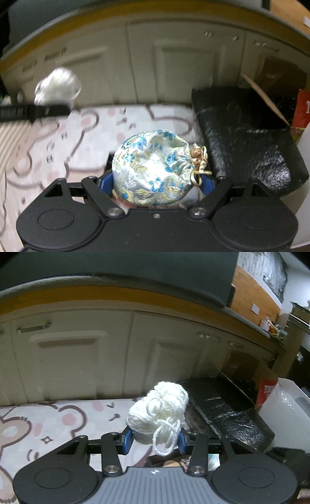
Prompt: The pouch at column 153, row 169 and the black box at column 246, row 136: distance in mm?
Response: 248

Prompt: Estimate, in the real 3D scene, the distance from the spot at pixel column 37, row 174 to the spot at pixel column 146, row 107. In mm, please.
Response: 430

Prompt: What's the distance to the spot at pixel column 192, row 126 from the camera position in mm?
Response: 422

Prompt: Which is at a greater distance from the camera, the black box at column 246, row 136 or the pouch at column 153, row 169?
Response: black box

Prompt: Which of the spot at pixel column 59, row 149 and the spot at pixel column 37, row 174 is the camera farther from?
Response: spot at pixel column 59, row 149

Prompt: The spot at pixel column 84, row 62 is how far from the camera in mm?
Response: 383

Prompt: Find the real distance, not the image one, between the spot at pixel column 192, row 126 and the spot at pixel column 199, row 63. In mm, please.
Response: 194

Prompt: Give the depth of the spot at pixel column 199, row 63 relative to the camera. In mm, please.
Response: 381

